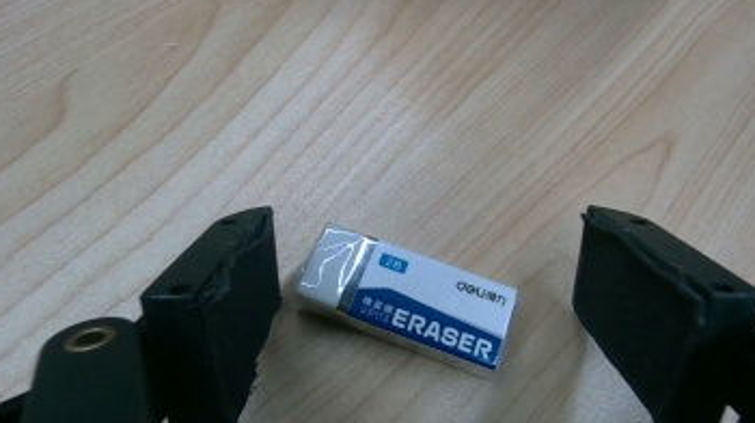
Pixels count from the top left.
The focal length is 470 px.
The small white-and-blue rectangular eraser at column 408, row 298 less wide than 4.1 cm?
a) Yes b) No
a) Yes
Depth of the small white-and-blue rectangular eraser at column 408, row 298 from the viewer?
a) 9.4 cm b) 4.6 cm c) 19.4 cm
a) 9.4 cm
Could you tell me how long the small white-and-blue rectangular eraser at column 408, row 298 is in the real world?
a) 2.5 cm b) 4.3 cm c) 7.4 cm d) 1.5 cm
b) 4.3 cm
